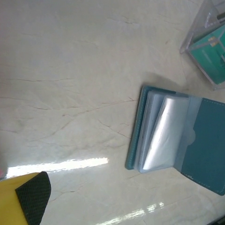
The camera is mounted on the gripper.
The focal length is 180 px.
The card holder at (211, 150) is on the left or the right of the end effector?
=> right
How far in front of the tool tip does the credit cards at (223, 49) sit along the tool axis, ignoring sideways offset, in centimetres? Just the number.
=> 17.6
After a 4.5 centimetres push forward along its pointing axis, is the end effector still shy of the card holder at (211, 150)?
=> yes
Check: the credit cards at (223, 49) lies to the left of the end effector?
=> no
